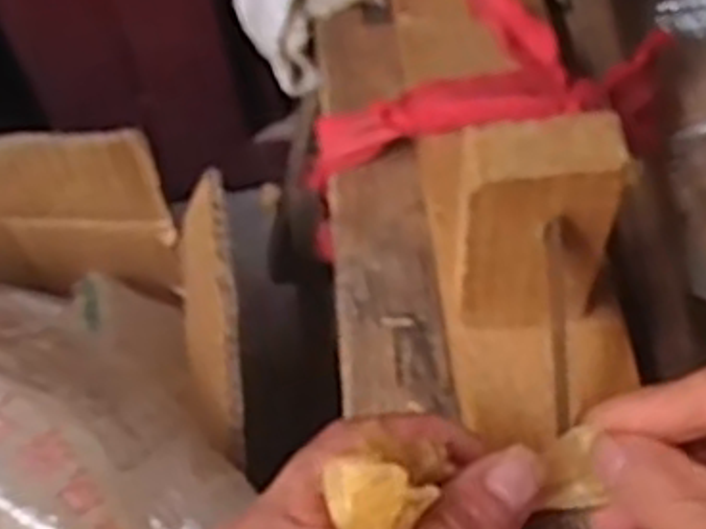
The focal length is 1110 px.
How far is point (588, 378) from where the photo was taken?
0.367 metres

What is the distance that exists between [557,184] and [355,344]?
0.421 feet

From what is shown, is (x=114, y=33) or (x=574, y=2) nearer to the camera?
(x=574, y=2)

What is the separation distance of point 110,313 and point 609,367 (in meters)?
0.290

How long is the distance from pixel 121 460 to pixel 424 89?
0.564ft

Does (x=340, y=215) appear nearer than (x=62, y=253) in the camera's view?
Yes

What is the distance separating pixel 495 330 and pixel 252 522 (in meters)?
0.116

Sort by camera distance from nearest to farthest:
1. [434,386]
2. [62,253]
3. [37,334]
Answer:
[434,386] < [37,334] < [62,253]

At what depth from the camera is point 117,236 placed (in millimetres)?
587

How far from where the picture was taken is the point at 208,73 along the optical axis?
65.6 cm

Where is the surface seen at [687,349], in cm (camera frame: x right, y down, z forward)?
(12.0, 3.1, 38.9)

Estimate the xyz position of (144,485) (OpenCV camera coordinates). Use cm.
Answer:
(-7.2, 7.8, 41.0)

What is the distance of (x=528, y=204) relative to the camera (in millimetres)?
299

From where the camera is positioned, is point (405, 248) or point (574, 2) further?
point (574, 2)

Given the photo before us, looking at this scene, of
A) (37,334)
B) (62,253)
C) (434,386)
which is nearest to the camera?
(434,386)

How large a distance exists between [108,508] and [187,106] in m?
0.347

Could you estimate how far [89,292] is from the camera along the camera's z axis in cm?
58.2

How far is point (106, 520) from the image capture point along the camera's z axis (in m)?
0.387

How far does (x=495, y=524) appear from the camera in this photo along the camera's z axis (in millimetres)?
296

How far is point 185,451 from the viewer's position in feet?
1.399

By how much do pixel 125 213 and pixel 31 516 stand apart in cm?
21.9

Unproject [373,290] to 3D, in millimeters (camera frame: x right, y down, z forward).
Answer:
(8, 9, 404)

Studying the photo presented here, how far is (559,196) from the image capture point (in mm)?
296
